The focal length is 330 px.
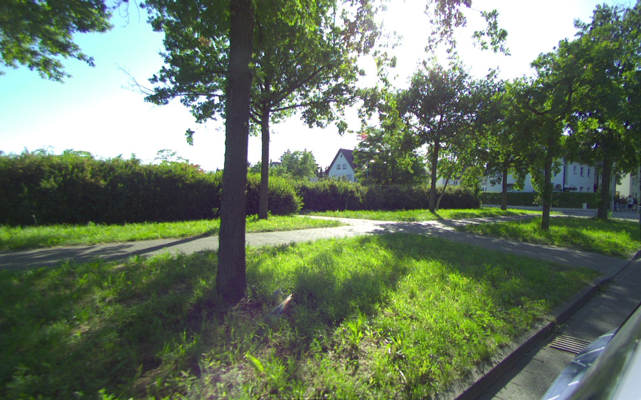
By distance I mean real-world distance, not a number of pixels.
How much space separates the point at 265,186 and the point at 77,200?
7447 millimetres

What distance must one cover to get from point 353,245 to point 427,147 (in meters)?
18.3

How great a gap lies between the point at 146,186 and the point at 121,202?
3.63 feet

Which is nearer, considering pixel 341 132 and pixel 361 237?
pixel 361 237

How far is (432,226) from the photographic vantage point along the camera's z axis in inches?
515

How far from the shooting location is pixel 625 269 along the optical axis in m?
7.08

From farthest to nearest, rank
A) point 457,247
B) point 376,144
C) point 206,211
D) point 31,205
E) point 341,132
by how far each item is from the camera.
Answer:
1. point 376,144
2. point 341,132
3. point 206,211
4. point 31,205
5. point 457,247

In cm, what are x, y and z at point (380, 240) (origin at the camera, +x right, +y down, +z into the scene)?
(158, 106, 816)

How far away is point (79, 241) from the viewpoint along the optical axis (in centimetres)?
723

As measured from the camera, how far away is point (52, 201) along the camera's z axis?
36.1ft

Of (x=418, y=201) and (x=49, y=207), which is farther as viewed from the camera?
(x=418, y=201)

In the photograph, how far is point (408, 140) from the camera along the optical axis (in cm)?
1987

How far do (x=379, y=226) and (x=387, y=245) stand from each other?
4.45 metres

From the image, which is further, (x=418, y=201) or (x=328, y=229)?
(x=418, y=201)

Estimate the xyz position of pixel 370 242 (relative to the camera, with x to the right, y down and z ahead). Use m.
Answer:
(1.28, 1.06, 7.82)

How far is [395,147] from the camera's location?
838 inches

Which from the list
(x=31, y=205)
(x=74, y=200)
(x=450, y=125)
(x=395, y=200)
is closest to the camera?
(x=31, y=205)

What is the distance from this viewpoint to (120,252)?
21.1ft

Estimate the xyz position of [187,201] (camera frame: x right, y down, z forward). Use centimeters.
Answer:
(-530, 22, 1362)

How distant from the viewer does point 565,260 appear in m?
7.45

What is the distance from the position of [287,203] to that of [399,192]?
17117mm

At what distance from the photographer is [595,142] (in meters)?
18.4

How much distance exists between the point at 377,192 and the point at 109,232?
921 inches
